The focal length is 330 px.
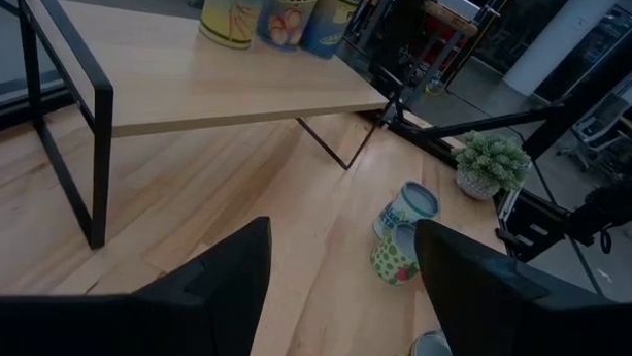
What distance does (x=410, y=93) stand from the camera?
3.051m

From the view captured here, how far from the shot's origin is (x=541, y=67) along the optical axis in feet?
15.336

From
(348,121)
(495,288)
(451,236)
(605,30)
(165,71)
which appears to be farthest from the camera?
(605,30)

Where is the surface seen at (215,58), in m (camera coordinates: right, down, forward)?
(-0.114, -0.136, 0.380)

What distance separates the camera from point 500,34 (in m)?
4.788

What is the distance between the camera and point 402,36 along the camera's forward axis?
65.3 centimetres

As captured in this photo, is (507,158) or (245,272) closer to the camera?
(245,272)

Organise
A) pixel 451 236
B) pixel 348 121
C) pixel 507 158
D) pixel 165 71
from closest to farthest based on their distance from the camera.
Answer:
pixel 451 236
pixel 165 71
pixel 507 158
pixel 348 121

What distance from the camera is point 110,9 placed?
0.357 metres

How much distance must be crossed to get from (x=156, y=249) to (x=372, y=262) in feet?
0.896

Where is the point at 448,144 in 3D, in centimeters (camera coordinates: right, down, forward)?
(32.7, -8.1, 81.6)

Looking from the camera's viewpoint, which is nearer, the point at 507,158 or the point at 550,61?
the point at 507,158

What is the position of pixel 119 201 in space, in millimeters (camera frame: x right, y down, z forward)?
(-217, 26, 367)

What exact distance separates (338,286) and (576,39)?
5.654 meters

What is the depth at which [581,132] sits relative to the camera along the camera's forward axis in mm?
4051

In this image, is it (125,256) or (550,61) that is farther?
(550,61)

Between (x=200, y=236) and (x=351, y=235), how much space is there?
213 mm

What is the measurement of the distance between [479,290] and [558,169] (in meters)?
4.614

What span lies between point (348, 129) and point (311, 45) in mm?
243

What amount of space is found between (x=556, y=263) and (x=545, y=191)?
3.267 feet

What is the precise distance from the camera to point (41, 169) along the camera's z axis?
355 mm

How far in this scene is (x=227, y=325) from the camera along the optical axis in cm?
6.7

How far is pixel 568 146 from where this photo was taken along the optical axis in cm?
423.4
